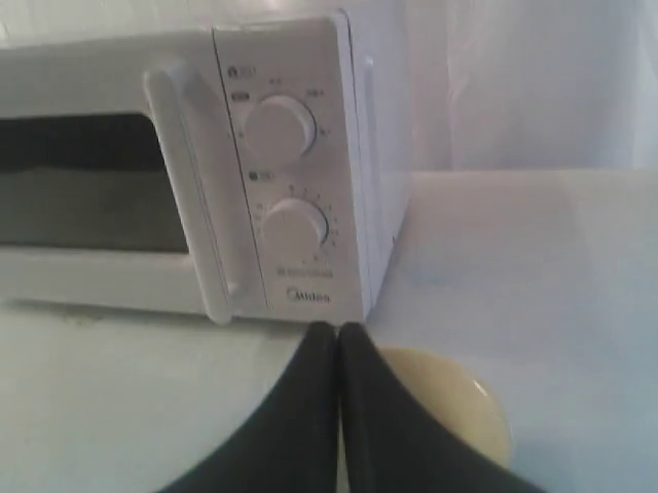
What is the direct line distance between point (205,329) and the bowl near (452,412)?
Roughly 24.3 centimetres.

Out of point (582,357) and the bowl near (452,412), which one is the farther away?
Point (582,357).

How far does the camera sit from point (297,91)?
Roughly 32.3 centimetres.

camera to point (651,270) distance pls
Roughly 47.1 centimetres.

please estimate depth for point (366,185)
Roughly 39.0 centimetres.

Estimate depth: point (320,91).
Roughly 31.9 centimetres.

